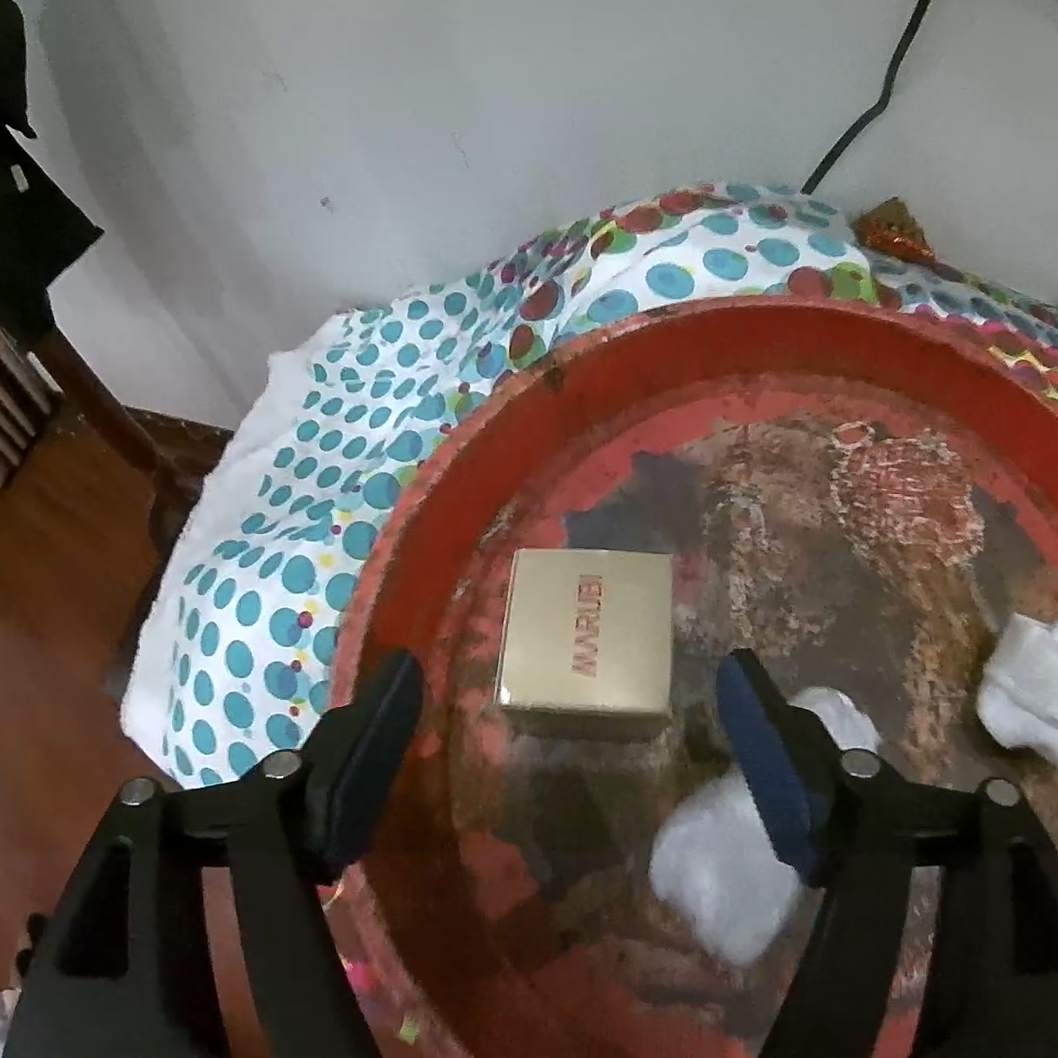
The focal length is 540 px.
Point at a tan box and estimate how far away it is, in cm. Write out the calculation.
Location: (587, 628)
Edge pixels: (503, 640), (670, 646)
Size in the image = √((670 − 503)² + (646 − 640)²) = 167 px
Real size ≈ 4.2 cm
Distance = focal length × real size / size in the image = 540 × 4.2 / 167 = 13.6 cm
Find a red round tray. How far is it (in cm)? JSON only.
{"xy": [853, 495], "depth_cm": 19.6}
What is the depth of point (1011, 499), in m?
0.185
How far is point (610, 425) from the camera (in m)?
0.220
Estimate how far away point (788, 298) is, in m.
0.207
